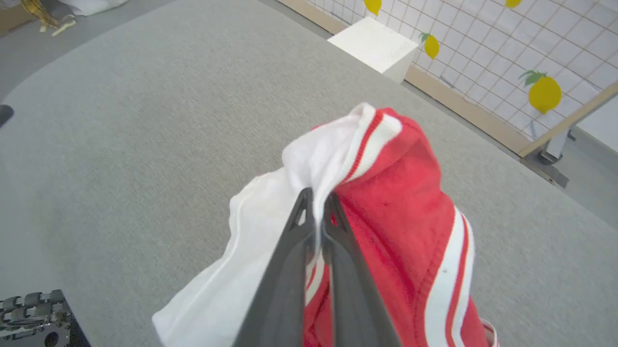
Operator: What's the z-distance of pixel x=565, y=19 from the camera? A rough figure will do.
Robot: 48 cm
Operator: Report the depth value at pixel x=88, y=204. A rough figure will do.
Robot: 27 cm
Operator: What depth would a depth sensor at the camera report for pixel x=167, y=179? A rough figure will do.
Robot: 28 cm
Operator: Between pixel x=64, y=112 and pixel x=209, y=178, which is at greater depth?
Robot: pixel x=64, y=112
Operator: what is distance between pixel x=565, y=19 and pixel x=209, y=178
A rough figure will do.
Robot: 79 cm
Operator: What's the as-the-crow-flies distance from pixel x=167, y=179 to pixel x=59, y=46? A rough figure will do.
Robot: 132 cm
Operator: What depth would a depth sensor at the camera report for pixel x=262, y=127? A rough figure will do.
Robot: 31 cm
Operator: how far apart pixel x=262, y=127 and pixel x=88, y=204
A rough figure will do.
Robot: 23 cm
